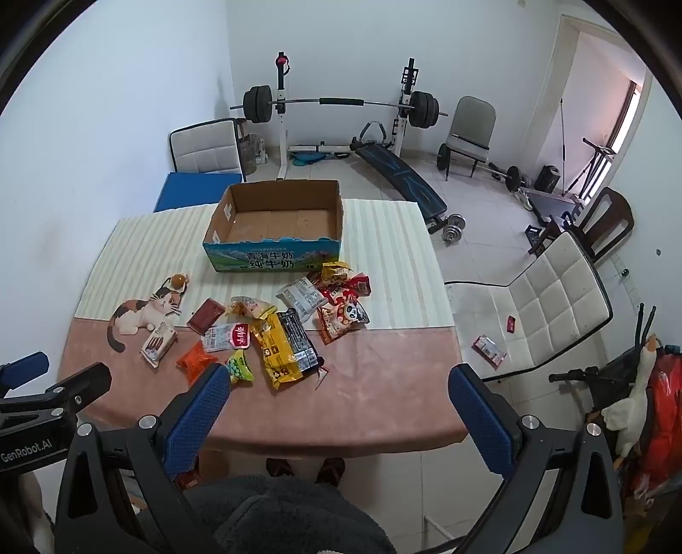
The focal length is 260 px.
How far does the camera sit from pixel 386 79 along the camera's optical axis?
1.650 m

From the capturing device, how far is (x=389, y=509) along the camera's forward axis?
0.867 m

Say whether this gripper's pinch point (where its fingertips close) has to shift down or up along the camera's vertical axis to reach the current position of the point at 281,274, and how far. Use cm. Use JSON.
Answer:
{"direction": "up", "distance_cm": 7.5}

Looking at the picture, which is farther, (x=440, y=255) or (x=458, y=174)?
(x=458, y=174)

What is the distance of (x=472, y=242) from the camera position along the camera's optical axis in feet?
5.734

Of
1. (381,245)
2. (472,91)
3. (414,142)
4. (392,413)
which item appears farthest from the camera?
(414,142)

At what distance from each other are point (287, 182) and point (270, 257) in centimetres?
24.4

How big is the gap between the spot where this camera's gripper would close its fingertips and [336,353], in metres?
0.441

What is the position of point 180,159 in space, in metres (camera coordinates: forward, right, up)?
(1.138, -0.890, 0.726)

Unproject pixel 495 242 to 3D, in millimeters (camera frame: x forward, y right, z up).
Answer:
(1775, 1207, 370)

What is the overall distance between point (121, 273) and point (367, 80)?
2.193 meters

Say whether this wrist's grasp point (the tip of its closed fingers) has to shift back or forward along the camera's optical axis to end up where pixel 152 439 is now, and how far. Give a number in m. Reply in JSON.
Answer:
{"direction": "back", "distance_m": 0.067}

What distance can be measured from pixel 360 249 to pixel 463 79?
2156 mm

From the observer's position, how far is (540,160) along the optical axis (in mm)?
2051

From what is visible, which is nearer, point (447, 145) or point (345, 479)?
point (345, 479)

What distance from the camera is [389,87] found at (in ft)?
5.632

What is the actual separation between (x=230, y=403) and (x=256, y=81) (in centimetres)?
237.5

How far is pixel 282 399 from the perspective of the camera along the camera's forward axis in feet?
1.621

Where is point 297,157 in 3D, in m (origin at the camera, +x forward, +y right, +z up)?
(2.168, -0.386, 1.207)

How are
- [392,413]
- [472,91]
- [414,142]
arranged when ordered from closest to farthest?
[392,413], [472,91], [414,142]

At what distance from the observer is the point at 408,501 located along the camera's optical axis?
885 mm

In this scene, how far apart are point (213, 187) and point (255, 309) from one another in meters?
0.963

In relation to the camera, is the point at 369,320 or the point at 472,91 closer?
the point at 369,320

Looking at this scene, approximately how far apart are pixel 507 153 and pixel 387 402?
2.922 m

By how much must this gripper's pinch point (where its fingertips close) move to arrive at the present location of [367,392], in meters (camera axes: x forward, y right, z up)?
(0.383, 0.055, -0.175)

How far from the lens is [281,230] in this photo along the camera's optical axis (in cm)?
73.7

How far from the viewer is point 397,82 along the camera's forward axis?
1.666 m
